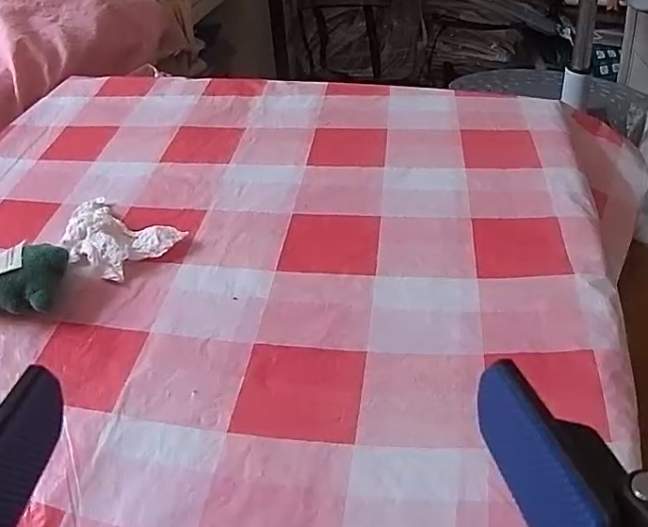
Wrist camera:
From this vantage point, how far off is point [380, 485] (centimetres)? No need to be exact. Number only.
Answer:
22
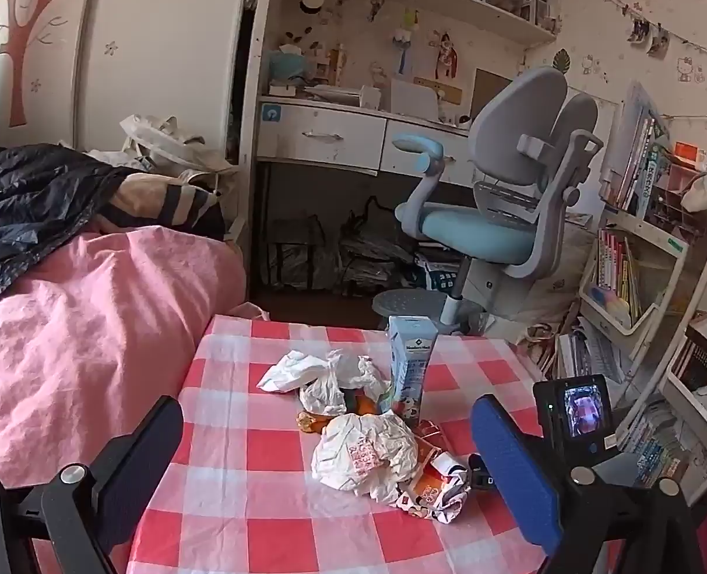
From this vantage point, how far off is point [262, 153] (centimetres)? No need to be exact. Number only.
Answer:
109
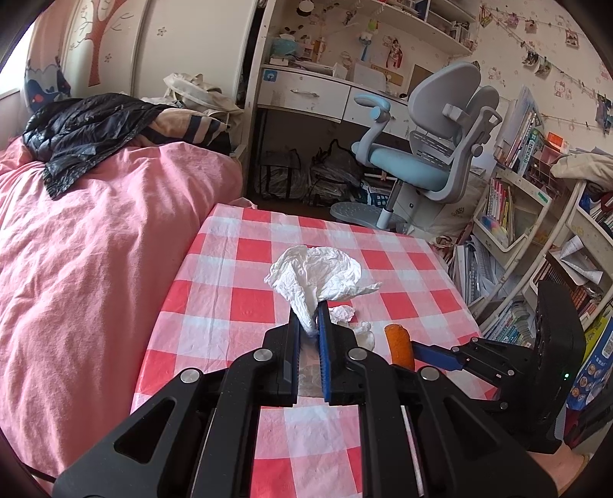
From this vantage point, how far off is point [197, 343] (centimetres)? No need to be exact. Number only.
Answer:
23
